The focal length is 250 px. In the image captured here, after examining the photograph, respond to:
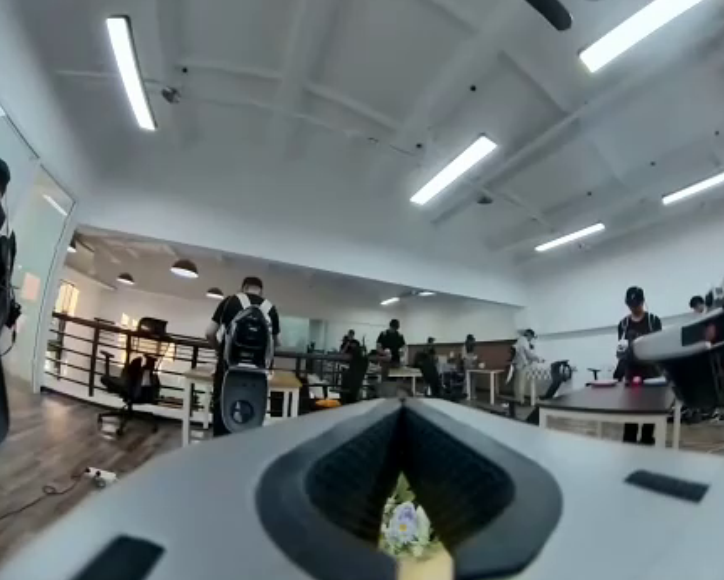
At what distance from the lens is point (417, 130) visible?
8.804 feet

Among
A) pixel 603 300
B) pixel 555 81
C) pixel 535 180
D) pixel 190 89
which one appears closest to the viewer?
pixel 555 81

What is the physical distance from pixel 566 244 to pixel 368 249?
418.8 cm

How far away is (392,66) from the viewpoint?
2054mm

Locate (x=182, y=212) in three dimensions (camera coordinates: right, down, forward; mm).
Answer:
(-2395, -982, 2975)

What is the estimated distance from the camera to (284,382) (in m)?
2.278

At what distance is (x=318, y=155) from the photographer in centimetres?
341.6

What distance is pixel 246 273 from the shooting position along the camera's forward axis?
614.3cm

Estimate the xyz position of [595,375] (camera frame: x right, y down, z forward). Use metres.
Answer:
(3.831, 1.511, 3.090)

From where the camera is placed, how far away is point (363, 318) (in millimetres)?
5677

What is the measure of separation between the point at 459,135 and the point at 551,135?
1130 millimetres

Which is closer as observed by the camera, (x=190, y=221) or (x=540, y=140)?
(x=540, y=140)

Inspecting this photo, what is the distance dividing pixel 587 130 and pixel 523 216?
216.6 cm

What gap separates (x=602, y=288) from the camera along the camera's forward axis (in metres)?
3.606

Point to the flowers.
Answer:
[405,522]

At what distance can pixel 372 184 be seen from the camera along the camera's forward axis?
12.681 feet

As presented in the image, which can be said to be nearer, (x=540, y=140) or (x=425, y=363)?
(x=540, y=140)

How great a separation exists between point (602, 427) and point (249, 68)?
13.689 feet
